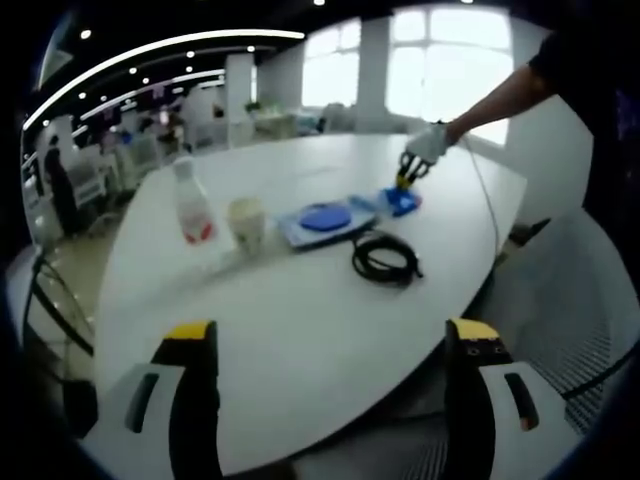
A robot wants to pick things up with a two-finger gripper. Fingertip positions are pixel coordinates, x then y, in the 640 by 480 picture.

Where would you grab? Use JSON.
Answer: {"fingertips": [[391, 263], [425, 261]]}

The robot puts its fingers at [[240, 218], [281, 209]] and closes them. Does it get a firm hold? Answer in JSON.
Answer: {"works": false, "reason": "finger_hits_object"}

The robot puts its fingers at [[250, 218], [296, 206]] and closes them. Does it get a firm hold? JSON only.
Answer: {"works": false, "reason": "finger_hits_object"}

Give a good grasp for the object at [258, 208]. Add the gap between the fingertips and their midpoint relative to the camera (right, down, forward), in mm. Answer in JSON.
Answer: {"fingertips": [[223, 229], [270, 219]], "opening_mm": 81, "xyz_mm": [-133, -18, 330]}

